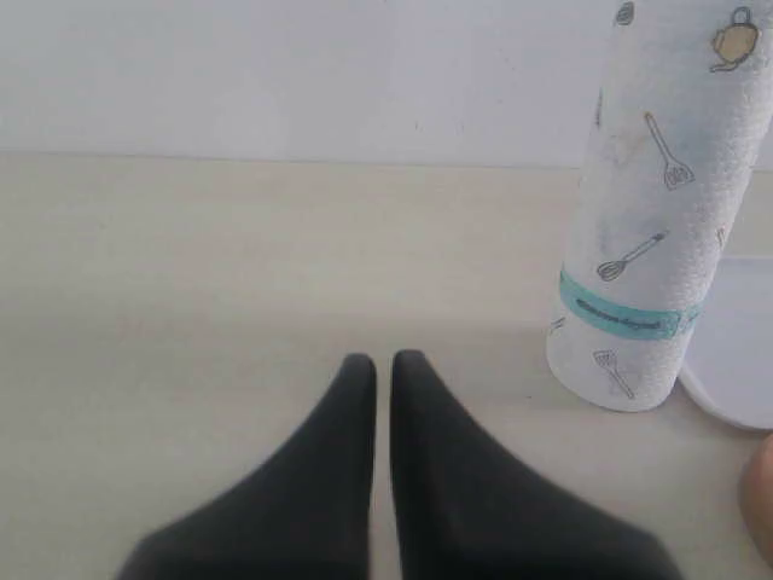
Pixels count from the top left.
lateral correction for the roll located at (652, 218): Right
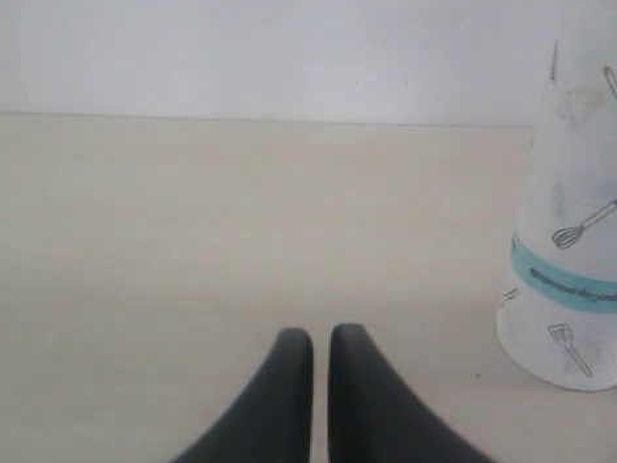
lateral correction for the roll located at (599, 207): Right
